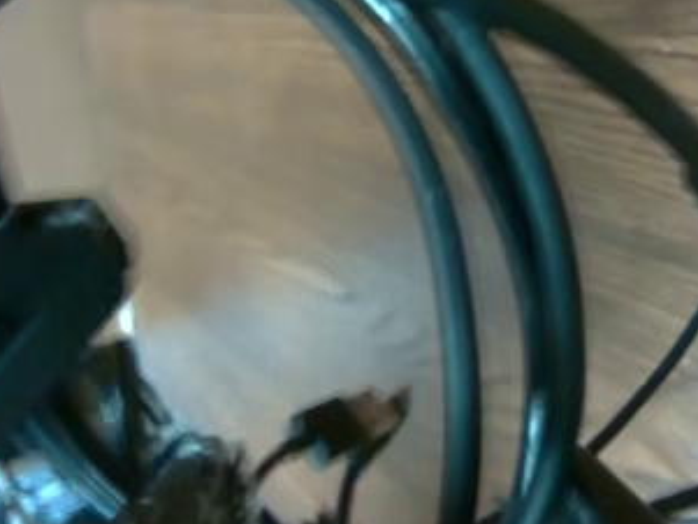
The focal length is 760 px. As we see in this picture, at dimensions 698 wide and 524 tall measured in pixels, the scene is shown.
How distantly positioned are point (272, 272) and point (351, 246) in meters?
0.114

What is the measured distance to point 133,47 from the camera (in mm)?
668

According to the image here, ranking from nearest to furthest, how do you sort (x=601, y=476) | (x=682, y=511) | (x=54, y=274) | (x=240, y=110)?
(x=601, y=476)
(x=54, y=274)
(x=682, y=511)
(x=240, y=110)

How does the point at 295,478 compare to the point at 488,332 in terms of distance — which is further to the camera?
the point at 295,478

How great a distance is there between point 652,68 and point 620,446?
0.522 feet

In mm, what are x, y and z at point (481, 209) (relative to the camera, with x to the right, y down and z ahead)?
(62, -25, 347)

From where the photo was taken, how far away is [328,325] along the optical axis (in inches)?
19.82

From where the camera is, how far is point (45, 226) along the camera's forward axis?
0.124 meters

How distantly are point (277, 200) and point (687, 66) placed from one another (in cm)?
31.8

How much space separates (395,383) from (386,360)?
1.5 centimetres

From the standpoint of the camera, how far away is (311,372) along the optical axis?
542 mm

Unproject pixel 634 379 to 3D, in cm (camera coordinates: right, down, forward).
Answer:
(11.6, 4.7, 30.0)

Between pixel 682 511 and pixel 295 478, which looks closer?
pixel 682 511

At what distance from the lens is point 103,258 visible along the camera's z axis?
0.421 ft

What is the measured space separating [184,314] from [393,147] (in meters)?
0.406

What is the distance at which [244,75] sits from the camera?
1.669ft

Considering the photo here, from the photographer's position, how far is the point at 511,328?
1.163 ft

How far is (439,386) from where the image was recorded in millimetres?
414

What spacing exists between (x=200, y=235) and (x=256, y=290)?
98 mm

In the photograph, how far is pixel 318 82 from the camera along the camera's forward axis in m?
0.434

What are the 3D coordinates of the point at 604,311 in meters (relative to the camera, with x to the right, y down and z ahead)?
(0.105, 0.020, 0.303)

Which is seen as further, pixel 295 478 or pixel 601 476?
pixel 295 478

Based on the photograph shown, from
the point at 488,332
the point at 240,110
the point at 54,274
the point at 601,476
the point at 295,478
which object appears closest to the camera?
the point at 601,476
